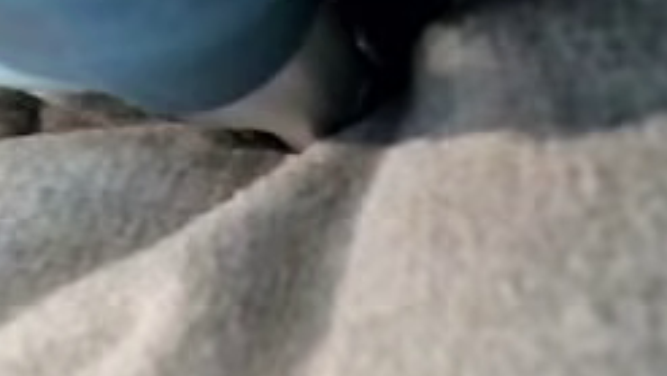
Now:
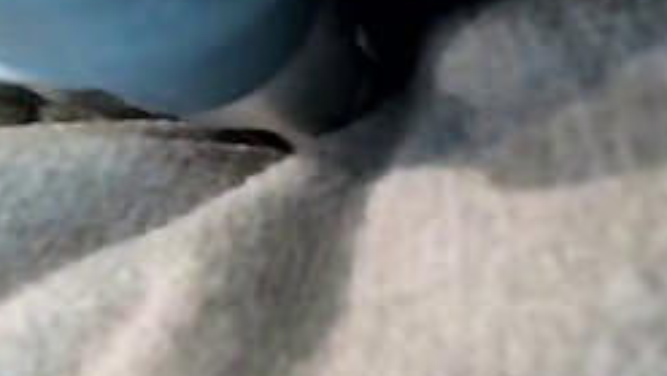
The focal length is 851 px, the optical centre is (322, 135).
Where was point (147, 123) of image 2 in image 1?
moved
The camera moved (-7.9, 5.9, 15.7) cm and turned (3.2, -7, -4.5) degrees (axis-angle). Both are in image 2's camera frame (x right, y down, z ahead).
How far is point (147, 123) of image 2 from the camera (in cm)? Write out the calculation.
Same point in image 1: it moved, so can't triangulate
Depth by eye ≈ 8.8 cm
